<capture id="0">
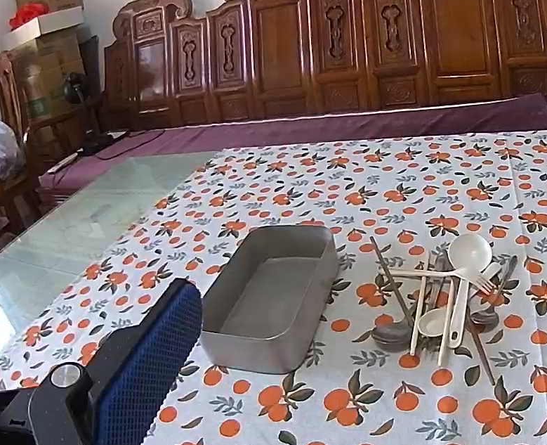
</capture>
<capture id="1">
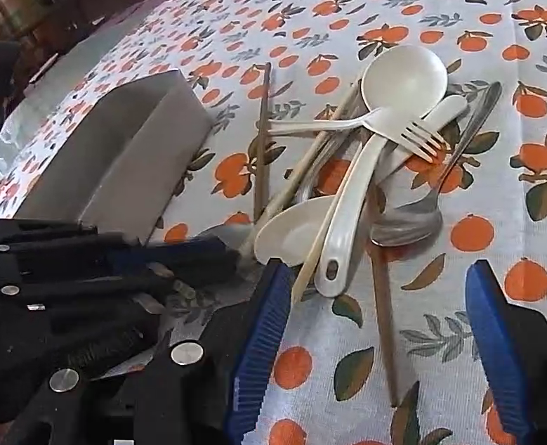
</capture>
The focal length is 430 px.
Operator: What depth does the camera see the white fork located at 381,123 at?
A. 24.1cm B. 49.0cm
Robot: A
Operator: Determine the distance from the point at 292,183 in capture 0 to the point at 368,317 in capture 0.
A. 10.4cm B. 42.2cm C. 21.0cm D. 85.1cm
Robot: B
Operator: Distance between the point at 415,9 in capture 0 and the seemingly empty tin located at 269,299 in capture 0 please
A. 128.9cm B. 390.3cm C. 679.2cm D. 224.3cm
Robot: A
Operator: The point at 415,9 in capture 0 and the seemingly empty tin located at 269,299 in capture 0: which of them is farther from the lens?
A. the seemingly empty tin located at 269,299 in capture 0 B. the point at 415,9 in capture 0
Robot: B
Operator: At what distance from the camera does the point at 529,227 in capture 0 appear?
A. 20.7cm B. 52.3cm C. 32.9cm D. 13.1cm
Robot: B
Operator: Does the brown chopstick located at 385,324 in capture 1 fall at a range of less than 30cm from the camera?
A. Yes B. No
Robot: A
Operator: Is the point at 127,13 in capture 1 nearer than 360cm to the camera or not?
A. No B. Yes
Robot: B
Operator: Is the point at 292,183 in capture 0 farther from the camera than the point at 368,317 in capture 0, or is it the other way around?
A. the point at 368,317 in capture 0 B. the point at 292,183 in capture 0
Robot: B
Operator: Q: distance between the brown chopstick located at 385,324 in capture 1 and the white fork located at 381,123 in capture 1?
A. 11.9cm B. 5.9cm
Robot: A
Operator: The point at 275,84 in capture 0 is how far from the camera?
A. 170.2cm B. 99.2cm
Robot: A
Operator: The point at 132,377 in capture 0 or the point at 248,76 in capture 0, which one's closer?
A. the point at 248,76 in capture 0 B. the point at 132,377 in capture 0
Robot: B
